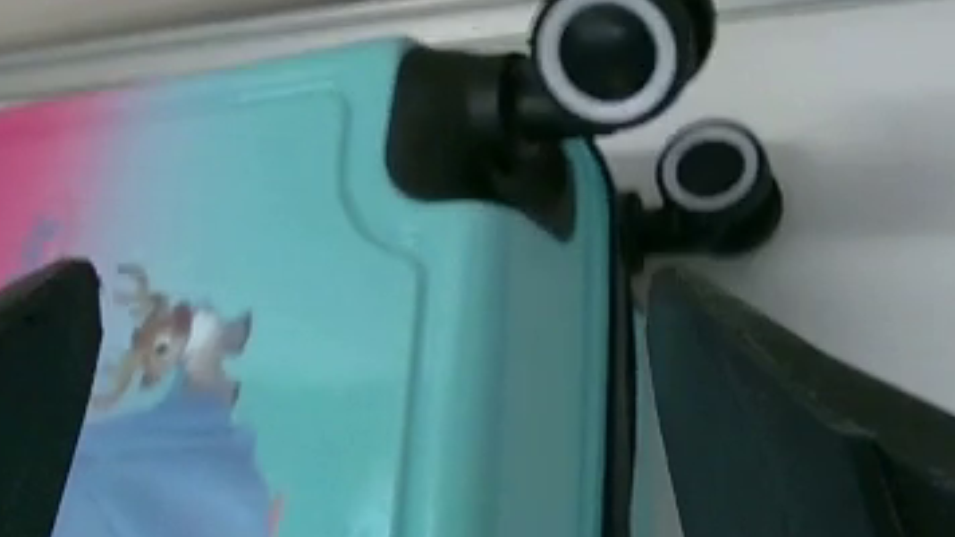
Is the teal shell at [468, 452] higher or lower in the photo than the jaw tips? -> lower
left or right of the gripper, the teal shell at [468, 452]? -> right
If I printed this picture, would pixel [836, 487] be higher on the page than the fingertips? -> no
